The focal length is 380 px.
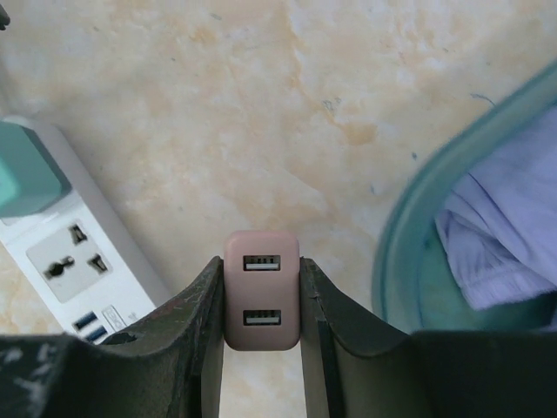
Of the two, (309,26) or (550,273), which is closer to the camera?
(550,273)

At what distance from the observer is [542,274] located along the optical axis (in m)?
0.20

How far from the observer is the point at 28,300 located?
22.8cm

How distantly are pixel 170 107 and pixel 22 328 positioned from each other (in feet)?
0.54

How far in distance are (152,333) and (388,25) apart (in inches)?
9.08

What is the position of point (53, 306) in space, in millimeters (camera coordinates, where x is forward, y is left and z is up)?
(199, 121, -52)

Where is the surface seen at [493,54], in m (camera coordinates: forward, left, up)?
(0.239, -0.137, 0.098)

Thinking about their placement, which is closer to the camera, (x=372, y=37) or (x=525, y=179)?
(x=525, y=179)

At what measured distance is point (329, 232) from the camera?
0.779ft

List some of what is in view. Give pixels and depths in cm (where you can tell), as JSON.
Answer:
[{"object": "teal basin", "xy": [430, 226]}, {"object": "socket", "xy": [73, 252], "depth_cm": 19.9}, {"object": "pink plug", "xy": [261, 290], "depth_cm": 12.3}]

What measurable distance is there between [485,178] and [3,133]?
0.798 ft

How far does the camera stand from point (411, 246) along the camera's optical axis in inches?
6.05

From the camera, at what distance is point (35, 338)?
0.03m

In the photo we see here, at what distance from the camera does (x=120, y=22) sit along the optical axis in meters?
0.22

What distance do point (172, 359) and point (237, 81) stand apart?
0.20 metres

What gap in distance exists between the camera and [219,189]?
232mm

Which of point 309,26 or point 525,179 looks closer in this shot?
point 525,179

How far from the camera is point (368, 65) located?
9.21 inches
